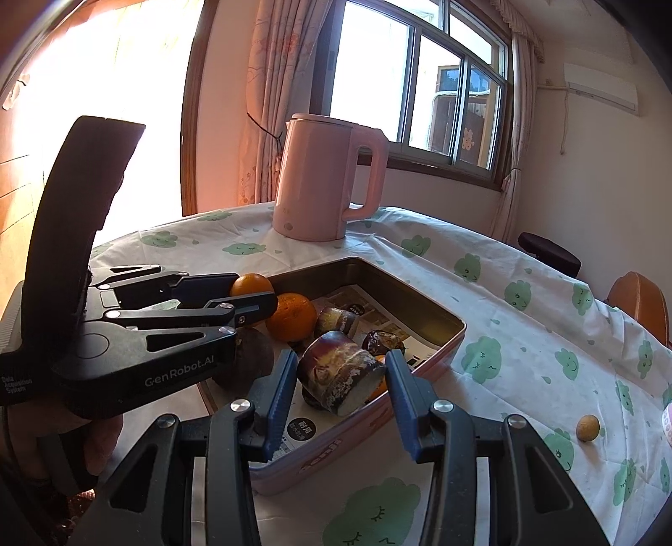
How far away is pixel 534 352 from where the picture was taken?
0.235m

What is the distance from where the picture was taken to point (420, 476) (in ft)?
0.412

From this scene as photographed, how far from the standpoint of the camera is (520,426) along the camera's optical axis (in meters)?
0.058

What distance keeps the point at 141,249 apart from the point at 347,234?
364mm

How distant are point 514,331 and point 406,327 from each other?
15.2cm

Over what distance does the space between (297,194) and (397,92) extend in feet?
4.230

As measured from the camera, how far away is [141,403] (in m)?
0.065

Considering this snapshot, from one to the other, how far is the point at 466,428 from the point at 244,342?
0.137m

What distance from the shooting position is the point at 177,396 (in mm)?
153

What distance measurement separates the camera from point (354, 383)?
100 mm

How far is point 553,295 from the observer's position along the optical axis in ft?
0.953

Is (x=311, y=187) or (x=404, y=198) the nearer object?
(x=311, y=187)

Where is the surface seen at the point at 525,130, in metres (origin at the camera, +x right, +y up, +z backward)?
(1.551, 1.326, -1.413)

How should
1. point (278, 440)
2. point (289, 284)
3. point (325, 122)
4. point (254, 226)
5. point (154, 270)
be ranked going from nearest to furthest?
point (278, 440)
point (154, 270)
point (289, 284)
point (325, 122)
point (254, 226)

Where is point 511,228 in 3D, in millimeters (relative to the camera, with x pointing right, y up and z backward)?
(1540, 543, -1887)

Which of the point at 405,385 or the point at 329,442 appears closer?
the point at 405,385

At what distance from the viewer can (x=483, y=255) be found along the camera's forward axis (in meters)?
0.362

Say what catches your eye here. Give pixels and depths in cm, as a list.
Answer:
- cut tuber (338, 372): 10.3 cm
